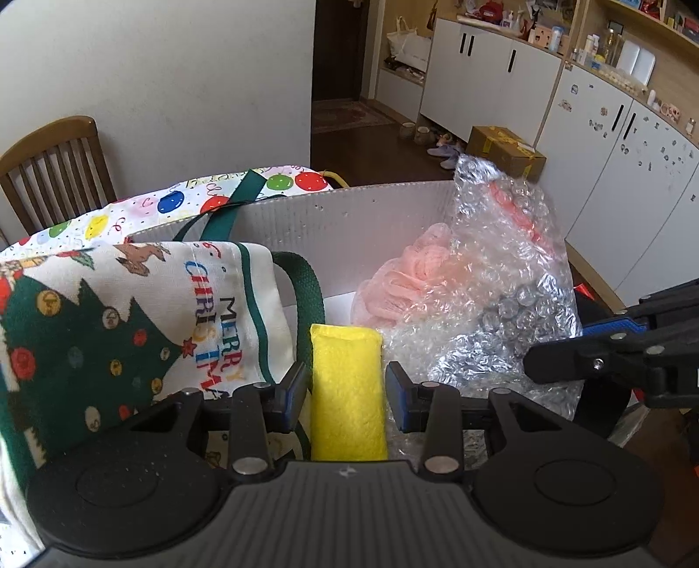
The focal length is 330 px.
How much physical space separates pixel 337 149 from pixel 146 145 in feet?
4.529

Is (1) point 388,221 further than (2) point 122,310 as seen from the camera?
Yes

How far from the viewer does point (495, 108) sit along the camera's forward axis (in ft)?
5.108

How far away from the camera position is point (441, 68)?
1.769m

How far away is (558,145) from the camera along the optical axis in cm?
129.8

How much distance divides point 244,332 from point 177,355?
0.040 meters

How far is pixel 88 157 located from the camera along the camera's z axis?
706mm

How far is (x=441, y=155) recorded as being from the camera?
80.14 inches

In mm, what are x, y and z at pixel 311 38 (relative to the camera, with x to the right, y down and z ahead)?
(-117, -837, 843)

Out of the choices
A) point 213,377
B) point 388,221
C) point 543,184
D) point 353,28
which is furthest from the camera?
point 353,28

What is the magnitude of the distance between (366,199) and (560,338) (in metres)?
0.154

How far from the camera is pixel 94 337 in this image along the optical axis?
2.74 inches

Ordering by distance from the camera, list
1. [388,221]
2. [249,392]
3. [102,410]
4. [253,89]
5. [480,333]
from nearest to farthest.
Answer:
[102,410] → [249,392] → [480,333] → [388,221] → [253,89]

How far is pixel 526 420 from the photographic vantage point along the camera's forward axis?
0.082 meters

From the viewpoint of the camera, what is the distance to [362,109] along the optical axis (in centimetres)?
254.1

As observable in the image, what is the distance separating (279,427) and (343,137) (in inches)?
92.20

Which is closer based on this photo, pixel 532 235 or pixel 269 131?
pixel 532 235

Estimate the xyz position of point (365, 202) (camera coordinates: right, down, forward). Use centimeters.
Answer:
(1.3, -6.2, 22.4)

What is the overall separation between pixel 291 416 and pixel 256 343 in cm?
5.7

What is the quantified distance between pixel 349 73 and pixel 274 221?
2.924 m

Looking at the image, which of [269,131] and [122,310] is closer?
[122,310]

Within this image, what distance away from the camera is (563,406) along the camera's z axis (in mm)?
122

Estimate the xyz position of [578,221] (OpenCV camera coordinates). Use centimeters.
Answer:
(119.9, -35.7, 135.3)
